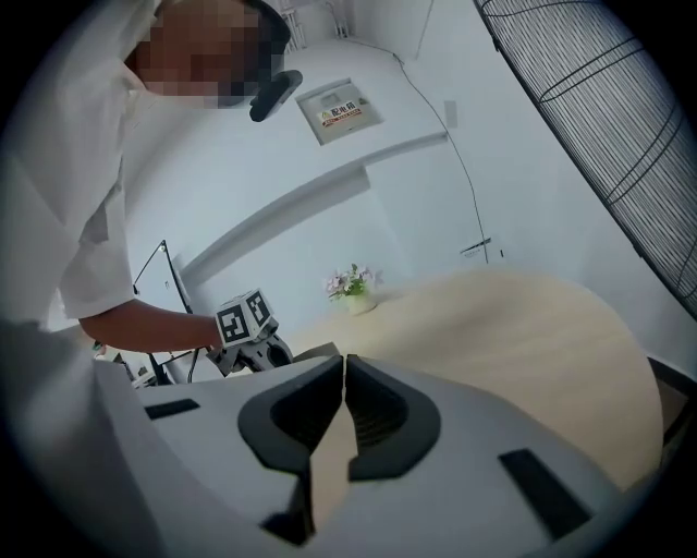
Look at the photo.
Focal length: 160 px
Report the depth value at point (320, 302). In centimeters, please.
118.7 centimeters.

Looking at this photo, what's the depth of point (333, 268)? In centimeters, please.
115.4 centimeters.

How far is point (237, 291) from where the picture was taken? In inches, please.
47.7 inches.

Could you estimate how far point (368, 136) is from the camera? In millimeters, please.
875 millimeters.

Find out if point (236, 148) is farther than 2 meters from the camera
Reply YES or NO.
NO.

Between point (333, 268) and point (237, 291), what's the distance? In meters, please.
0.834 meters.

